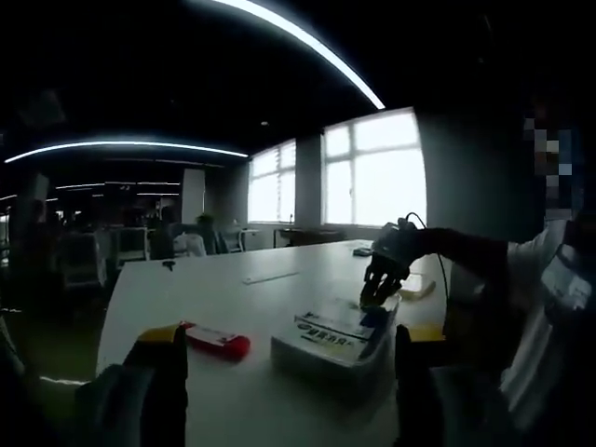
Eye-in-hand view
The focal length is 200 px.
Point <327, 210> sits 11.0 feet from the camera.
Measured from the camera, point <351, 146> is 9.3 feet away.
Looking through the camera, point <236, 394> is about 0.6 feet away.
The scene depth at point <345, 271> is 2.7 feet.
Point <200, 209> is at a depth of 18.4 feet.
In camera coordinates, point <402, 115> has a depth of 6.9 feet.
In camera coordinates, point <188, 268> has a depth of 2.6 feet.
